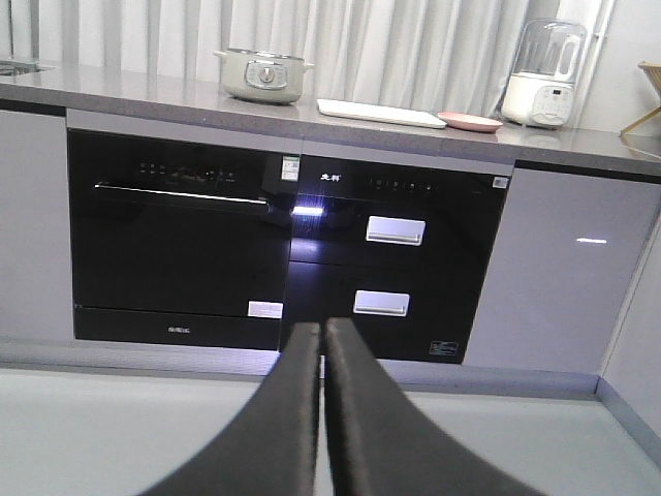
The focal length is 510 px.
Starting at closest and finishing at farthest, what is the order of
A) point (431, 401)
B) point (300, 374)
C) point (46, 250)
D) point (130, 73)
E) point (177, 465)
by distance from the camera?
point (300, 374) < point (177, 465) < point (46, 250) < point (431, 401) < point (130, 73)

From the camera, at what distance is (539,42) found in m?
1.824

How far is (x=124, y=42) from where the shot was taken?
1.791 m

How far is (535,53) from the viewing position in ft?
6.074

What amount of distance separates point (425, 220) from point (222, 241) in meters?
0.567

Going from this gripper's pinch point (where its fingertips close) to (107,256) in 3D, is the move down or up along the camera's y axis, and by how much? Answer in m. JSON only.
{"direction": "down", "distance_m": 0.052}

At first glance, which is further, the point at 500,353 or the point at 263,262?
the point at 500,353

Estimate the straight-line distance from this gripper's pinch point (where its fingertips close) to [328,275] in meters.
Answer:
1.361

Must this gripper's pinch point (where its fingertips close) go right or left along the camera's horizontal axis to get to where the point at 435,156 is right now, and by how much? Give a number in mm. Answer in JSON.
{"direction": "right", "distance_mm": 310}

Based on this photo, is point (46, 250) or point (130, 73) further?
point (130, 73)

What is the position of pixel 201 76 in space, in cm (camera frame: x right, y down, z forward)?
(-42.3, -53.9, 184.8)

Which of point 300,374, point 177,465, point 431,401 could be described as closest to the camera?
point 300,374

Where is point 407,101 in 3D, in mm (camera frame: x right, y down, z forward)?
(331, -468, 1923)

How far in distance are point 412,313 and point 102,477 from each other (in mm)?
915

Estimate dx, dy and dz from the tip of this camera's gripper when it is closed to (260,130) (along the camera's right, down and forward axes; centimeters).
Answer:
(-15.0, -27.4, 118.2)

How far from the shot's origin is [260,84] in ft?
4.713

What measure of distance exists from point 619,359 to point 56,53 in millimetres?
2128

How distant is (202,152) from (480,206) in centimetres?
77.2

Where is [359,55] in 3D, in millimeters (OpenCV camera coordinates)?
(148, -625, 1869)

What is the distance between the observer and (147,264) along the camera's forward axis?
1.413m

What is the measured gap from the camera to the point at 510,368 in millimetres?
1653

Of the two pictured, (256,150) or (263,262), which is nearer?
(256,150)

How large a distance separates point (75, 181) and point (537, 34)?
5.181 ft

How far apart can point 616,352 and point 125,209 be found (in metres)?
1.537

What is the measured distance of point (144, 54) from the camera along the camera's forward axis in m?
1.813

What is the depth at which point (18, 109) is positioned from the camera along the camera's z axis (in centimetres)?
124.2

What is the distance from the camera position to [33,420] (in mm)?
1318
